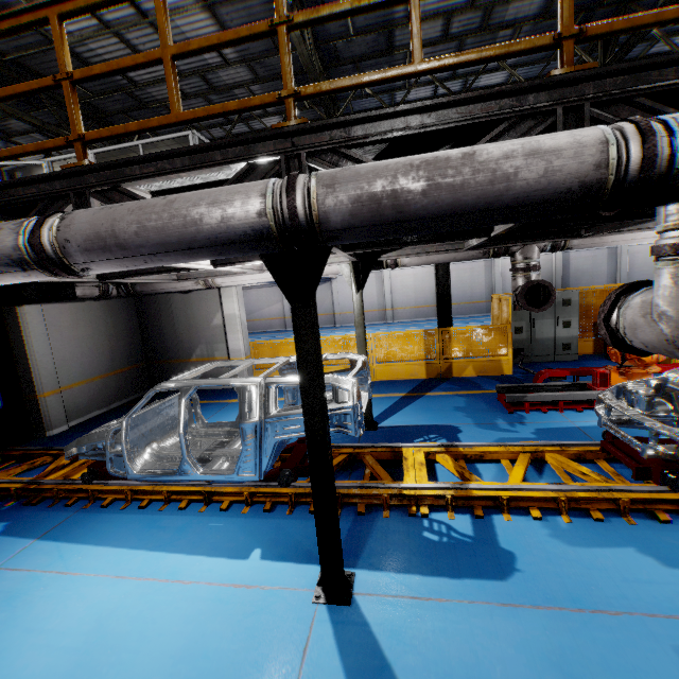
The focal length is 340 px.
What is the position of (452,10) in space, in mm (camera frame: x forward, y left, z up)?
(8047, -2678, 7808)

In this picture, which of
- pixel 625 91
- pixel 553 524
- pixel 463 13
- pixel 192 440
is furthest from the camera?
pixel 463 13

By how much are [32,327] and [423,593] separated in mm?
9890

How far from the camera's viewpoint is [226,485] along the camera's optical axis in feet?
16.2

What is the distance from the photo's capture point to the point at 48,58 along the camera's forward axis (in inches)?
330

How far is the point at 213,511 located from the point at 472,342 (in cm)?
803

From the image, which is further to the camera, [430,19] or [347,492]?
[430,19]

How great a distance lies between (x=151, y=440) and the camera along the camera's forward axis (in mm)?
5844

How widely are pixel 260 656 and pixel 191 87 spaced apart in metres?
12.9

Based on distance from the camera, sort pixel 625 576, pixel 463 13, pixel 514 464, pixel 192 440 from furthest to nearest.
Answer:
pixel 463 13 > pixel 192 440 > pixel 514 464 > pixel 625 576

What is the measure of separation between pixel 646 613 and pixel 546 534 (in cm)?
99

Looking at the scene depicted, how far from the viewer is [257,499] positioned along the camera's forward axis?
4.83m

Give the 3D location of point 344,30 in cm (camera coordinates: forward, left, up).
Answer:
(836, -12, 761)

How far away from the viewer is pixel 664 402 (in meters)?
4.92

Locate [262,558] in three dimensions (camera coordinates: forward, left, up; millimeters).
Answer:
(3828, 867, -2470)

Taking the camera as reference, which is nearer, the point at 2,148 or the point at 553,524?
the point at 553,524

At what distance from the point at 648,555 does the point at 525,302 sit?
389 cm

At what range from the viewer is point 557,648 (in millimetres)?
2637

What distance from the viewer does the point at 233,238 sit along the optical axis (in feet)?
7.73

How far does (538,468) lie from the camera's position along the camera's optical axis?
5.06m

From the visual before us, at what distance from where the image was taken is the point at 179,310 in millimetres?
11172

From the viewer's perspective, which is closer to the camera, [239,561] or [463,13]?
[239,561]

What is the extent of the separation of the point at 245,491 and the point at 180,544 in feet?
3.14
